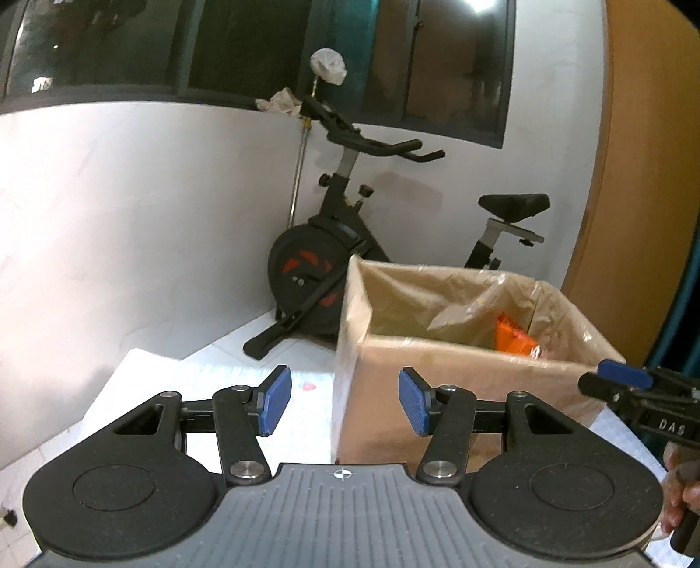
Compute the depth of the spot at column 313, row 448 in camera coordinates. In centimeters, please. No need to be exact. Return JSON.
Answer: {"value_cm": 38}
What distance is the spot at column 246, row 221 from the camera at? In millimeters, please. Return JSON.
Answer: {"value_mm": 1330}
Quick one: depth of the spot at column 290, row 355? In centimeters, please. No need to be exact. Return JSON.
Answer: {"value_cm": 140}
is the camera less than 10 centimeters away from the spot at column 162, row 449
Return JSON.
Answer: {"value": true}
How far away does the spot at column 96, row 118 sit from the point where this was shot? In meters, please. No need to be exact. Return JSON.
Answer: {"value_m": 0.61}
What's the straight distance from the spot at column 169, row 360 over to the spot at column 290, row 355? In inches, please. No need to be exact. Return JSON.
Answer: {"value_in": 37}
